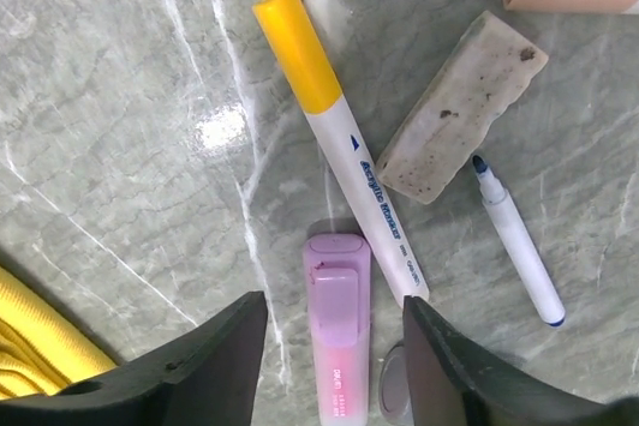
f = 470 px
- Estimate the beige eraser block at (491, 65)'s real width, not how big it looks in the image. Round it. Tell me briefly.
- Side to side, the width of the beige eraser block at (491, 65) is about 2 cm.
